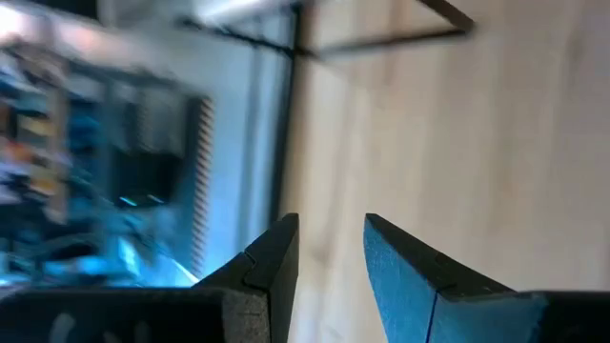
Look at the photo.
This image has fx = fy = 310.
Which is the more faraway one, the spot at pixel <295, 119> or the spot at pixel <413, 71>? the spot at pixel <295, 119>
Which is further into the scene, the spot at pixel <401, 27> or the spot at pixel <565, 105>? the spot at pixel <401, 27>
Straight-line distance, the spot at pixel <295, 119> to the spot at pixel <209, 126>? In centimeters, please. 205.7 cm
Tell me if the spot at pixel <418, 145> is beyond 20 cm from the camera. (yes/no) yes
How far from the camera would you say the spot at pixel <152, 254> is? In centimeters, please. 301.0 cm
